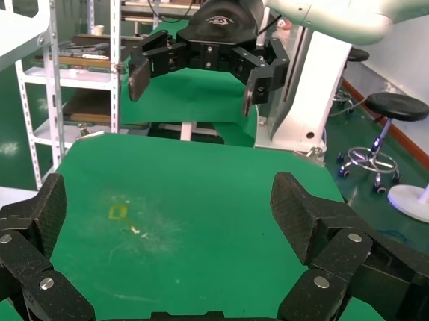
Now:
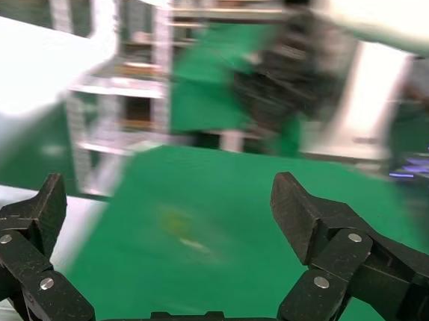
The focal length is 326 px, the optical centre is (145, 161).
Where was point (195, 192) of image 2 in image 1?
[133, 175]
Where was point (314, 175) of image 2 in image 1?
[251, 158]
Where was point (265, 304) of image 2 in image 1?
[195, 282]
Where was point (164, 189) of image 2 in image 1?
[102, 173]
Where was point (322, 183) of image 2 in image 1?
[258, 166]
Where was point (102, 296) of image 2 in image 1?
hidden
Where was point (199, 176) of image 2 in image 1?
[139, 160]
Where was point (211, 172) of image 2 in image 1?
[151, 157]
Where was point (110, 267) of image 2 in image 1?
hidden
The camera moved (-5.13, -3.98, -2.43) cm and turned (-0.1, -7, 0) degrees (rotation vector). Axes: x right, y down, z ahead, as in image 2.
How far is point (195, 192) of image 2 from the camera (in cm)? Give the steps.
Same point in image 1: (133, 175)
Lens distortion: small
With the camera's turn undone = (133, 175) rotated by (0.1, 7, 0) degrees = (173, 174)
Shift in x = 173 - 195 = -22 px
Pixels from centre = 173 - 145 = 28 px
Depth = (focal length * move right - pixels from centre * move ahead) / shift = (326 * (-5.13) - 28 * (-2.43)) / (-22) = (-1672.38 - (-68.04)) / (-22) = -1604.34 / (-22) = 72.9 cm
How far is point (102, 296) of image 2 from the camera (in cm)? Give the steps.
Same point in image 1: hidden, so can't triangulate
Depth by eye: about 52.0 cm
